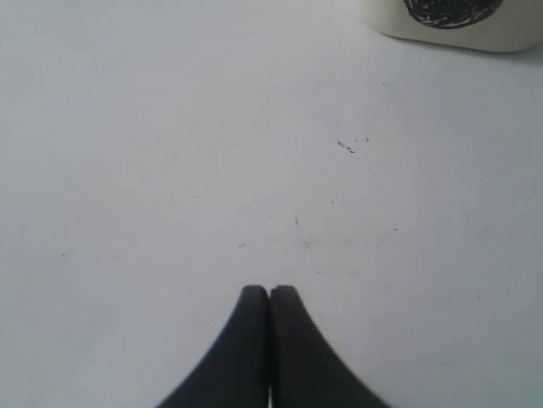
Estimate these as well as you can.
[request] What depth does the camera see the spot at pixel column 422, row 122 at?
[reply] 33.2 cm
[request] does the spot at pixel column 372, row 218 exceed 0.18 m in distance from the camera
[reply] yes
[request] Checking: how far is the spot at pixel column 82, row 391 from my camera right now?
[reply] 20.8 cm
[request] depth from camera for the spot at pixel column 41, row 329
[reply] 22.5 cm
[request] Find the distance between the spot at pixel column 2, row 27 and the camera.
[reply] 40.1 cm
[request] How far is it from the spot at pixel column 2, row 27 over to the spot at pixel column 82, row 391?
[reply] 33.1 cm
